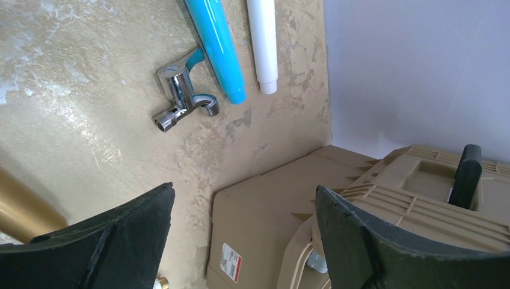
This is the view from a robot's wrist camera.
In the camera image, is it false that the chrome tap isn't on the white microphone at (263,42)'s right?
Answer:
No.
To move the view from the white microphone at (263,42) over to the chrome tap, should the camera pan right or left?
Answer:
Left.
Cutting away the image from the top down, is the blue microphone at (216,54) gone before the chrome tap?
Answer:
Yes.
